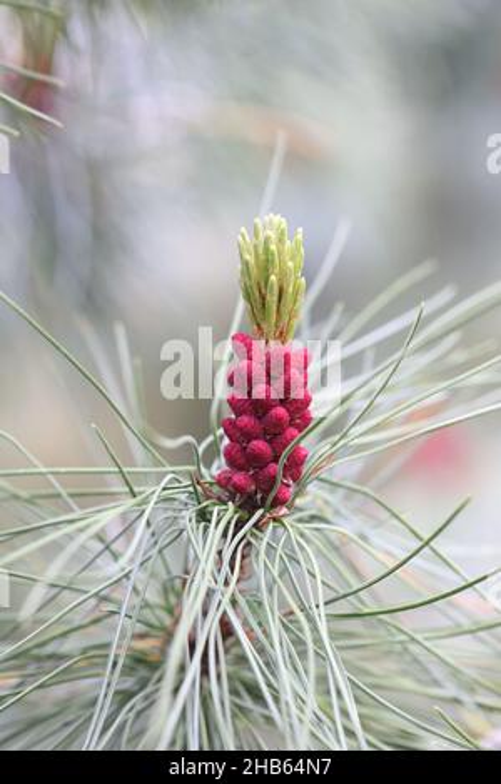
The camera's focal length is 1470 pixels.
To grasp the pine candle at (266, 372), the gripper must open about 1.7 centimeters.
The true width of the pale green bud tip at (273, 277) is 1.3 centimeters.
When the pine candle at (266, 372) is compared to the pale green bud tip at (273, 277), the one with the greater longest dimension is the pine candle.
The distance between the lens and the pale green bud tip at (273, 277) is 31.0 centimeters.
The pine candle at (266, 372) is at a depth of 32.8 centimeters.
